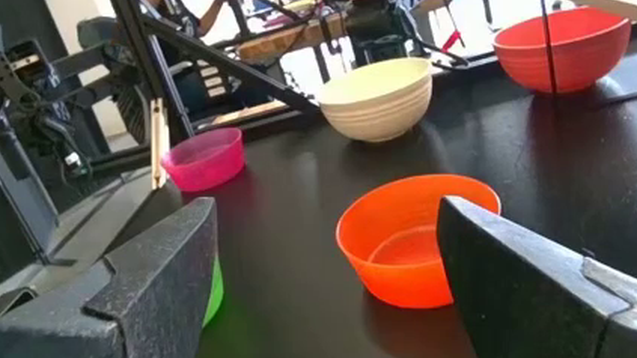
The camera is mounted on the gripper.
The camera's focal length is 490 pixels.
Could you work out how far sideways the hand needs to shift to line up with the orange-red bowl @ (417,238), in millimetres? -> Right: 94 millimetres.
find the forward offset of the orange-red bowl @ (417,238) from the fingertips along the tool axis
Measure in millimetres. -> 268 millimetres.
